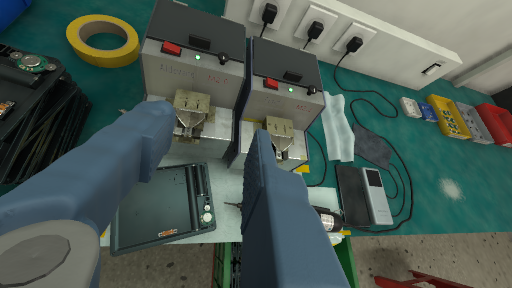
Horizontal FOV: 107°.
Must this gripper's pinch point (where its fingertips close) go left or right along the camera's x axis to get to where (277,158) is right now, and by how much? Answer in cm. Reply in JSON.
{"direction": "right", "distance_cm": 3.9}

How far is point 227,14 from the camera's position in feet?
1.565

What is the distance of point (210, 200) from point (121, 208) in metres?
0.130

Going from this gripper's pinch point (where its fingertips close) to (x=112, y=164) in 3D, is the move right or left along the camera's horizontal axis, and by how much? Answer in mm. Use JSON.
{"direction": "left", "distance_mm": 44}

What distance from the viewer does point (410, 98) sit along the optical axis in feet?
2.341

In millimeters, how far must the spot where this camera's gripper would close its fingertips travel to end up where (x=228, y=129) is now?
163

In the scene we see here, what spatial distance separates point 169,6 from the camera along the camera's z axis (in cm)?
27.1

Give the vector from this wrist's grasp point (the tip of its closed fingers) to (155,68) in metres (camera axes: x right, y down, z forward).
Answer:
(-0.126, -0.100, 0.104)

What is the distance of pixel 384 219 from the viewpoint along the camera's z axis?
0.423 metres

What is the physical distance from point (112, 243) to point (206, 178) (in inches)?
6.09

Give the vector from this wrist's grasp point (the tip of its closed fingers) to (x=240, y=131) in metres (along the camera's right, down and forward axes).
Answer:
(-0.020, -0.022, 0.160)

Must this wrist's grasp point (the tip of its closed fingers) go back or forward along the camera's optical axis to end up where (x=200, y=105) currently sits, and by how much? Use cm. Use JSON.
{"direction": "forward", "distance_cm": 13.1}

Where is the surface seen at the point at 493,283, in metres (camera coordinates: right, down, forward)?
(1.878, 1.103, 1.503)

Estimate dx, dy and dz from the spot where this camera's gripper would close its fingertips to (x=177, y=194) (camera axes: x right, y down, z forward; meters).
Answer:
(-0.126, 0.083, 0.172)

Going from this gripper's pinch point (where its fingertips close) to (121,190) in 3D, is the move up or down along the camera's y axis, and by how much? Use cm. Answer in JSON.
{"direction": "down", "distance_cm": 1.8}

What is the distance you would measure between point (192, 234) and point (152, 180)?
0.109 m

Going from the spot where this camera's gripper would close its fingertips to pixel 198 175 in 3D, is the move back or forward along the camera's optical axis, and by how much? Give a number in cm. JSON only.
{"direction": "forward", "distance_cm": 18.6}

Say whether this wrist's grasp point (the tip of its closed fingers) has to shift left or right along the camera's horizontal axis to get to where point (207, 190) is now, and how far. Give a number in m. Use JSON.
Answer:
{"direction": "left", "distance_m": 0.080}

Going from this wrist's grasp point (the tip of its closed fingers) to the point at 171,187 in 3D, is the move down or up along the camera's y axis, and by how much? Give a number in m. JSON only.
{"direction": "down", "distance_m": 0.071}

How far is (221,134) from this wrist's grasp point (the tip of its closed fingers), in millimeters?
157
